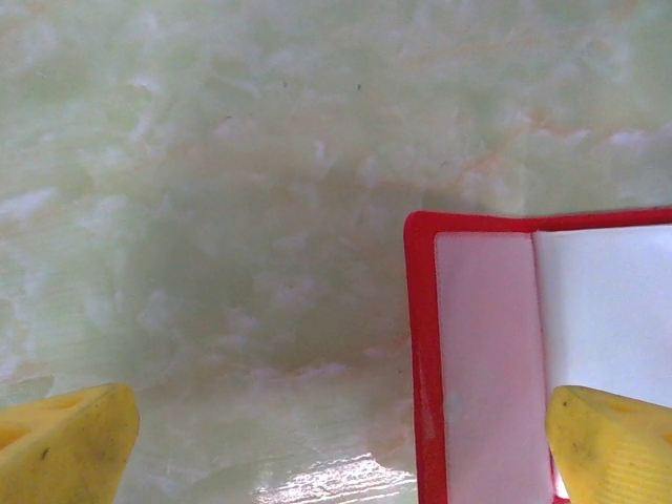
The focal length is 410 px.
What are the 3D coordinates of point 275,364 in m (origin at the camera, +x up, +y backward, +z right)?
(-0.041, -0.150, -0.022)

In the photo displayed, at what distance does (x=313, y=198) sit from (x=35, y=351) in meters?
0.11

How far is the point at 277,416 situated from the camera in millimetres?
149

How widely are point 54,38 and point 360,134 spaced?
11.9cm

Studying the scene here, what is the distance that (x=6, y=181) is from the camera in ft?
0.48

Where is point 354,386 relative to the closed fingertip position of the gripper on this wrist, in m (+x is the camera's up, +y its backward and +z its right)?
(-0.020, -0.056, 0.006)

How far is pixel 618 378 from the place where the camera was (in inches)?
6.08

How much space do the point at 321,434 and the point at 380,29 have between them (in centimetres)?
15.5

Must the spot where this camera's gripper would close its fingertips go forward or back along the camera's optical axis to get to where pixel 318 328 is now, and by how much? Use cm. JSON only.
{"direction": "forward", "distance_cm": 5.7}

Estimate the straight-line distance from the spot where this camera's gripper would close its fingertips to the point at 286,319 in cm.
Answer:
5.9

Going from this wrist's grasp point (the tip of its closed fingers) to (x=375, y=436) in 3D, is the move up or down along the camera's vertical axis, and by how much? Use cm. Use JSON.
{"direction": "down", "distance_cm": 3.8}

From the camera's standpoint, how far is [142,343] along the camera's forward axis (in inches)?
5.78

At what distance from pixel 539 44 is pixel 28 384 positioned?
231 mm

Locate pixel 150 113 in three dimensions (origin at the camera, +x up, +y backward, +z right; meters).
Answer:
(0.051, -0.152, -0.069)

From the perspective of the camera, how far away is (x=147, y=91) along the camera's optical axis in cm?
15.2

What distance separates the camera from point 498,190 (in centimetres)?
16.0

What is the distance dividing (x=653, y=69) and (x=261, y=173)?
16.5 centimetres

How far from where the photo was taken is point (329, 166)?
15.6cm

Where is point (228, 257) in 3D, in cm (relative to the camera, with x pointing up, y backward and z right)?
(-0.2, -15.1, -3.9)

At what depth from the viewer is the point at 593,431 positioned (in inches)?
3.09

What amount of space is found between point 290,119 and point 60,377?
0.12m

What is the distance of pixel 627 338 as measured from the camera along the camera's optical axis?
0.16 m
